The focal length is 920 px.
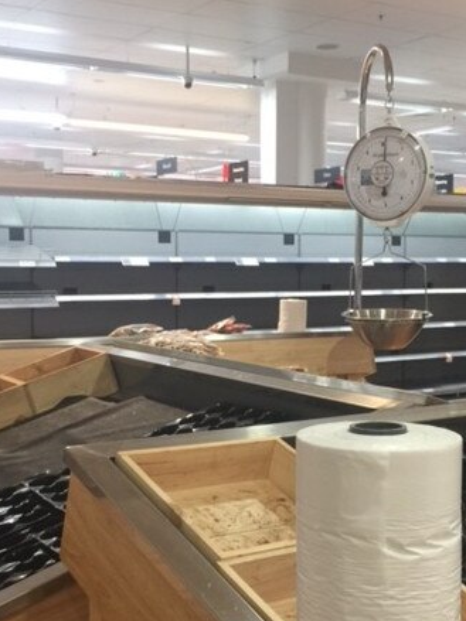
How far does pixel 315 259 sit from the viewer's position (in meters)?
8.08

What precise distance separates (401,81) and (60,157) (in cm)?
861

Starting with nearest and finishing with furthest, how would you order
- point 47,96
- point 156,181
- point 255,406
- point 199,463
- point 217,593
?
point 217,593, point 199,463, point 255,406, point 156,181, point 47,96

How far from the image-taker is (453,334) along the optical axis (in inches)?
340

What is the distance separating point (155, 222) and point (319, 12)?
87.9 inches

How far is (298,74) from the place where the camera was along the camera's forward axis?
9.31 meters

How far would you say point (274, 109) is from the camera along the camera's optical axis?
9714 millimetres

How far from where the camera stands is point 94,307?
706 cm

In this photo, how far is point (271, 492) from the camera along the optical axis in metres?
1.51

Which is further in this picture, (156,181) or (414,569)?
(156,181)

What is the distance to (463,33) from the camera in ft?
27.4

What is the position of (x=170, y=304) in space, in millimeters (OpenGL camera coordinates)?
(-495, 42, -7385)

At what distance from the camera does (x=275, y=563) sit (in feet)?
3.86

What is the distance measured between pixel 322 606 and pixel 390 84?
3.93m

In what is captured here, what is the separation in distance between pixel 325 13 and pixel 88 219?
265cm

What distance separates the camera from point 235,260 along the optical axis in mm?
7604

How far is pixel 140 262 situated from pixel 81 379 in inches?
164

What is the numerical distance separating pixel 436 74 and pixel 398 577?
398 inches

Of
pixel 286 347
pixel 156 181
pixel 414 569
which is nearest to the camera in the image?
pixel 414 569

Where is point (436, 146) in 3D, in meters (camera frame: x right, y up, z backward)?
(3.63, 2.92, -16.50)

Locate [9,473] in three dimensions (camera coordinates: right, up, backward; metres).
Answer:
(-0.60, -0.44, -2.46)

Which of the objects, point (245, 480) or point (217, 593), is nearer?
point (217, 593)

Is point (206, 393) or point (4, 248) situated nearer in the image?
point (206, 393)
